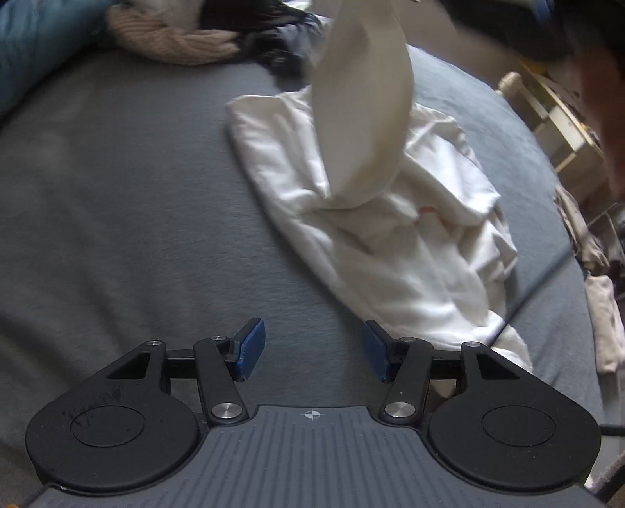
the cream sweatshirt at x=395, y=219 depth (from camera): 307 millimeters
the grey bedspread at x=117, y=219 depth: 232 millimeters
depth of the spot at pixel x=284, y=103: 348 millimeters
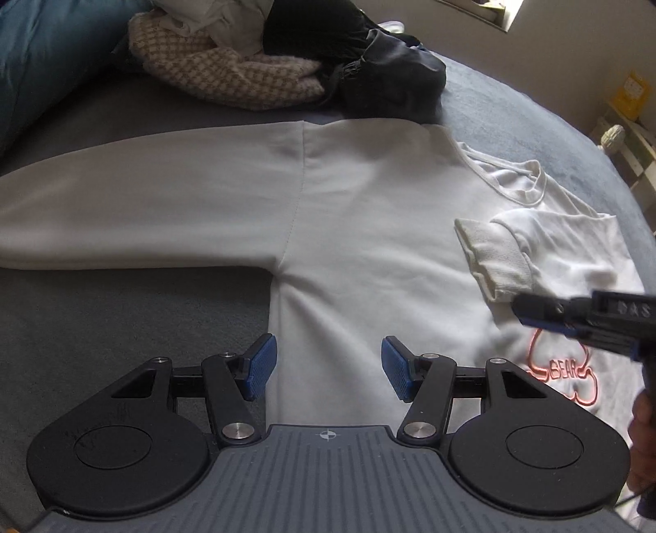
the spot at pixel x=395, y=91 depth (from camera): 278 millimeters
the white sweatshirt at x=369, y=246 depth: 227 millimeters
depth of the grey bed at x=123, y=320: 176 millimeters
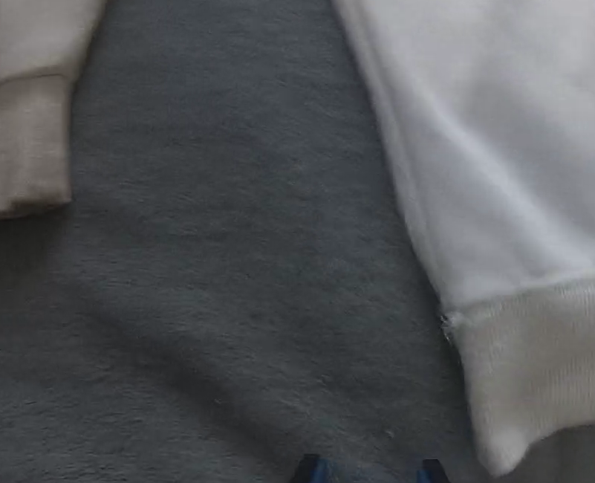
the spot at pixel x=492, y=275 depth (from camera): 177 millimeters
the spot at pixel x=166, y=374 depth: 189 millimeters
depth of the spot at pixel x=21, y=313: 197 millimeters
